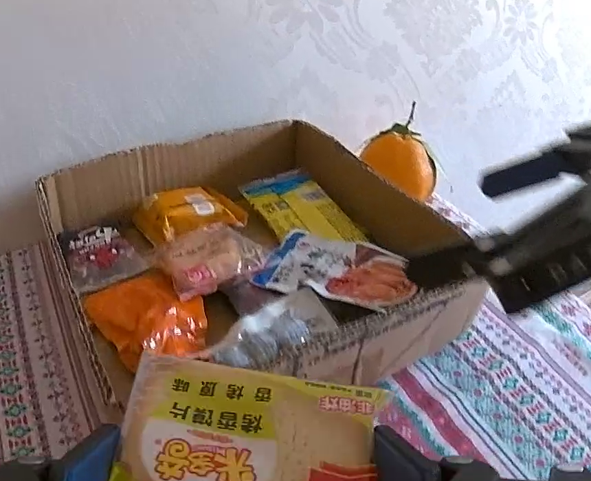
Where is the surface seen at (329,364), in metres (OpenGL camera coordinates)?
(0.018, -0.064, -0.264)

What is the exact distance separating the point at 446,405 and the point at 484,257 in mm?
157

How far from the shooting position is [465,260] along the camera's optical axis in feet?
0.671

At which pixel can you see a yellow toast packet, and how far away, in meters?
(253, 462), 0.129 meters

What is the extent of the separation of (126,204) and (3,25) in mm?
187

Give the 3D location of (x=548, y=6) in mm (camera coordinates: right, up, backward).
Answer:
(374, 353, -634)

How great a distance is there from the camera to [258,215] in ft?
1.428

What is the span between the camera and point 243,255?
1.142 feet

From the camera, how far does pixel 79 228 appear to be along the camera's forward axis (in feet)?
1.333

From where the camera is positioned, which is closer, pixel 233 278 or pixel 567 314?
pixel 233 278

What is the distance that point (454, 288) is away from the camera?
30.0cm

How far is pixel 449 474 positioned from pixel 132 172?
1.225ft

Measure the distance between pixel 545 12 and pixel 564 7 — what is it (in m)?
0.055

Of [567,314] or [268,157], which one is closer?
[567,314]

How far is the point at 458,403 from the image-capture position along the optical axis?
0.312 meters

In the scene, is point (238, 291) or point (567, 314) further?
point (567, 314)

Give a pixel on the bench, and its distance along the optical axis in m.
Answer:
(561, 400), 0.319 m

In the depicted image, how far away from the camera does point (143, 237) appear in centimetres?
40.8

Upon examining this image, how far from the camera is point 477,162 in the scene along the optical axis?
717 mm
